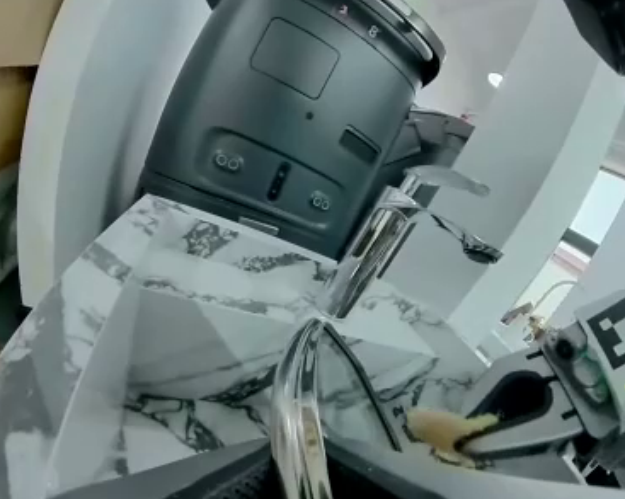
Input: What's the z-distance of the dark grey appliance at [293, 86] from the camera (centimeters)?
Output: Estimated at 53 cm.
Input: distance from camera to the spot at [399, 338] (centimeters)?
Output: Looks like 33 cm.
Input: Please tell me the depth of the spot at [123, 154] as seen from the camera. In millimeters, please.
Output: About 701 mm from the camera.
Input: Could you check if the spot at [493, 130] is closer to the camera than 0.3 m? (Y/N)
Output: N.
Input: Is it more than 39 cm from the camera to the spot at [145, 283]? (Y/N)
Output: N.
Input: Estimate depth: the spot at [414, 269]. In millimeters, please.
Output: About 635 mm.
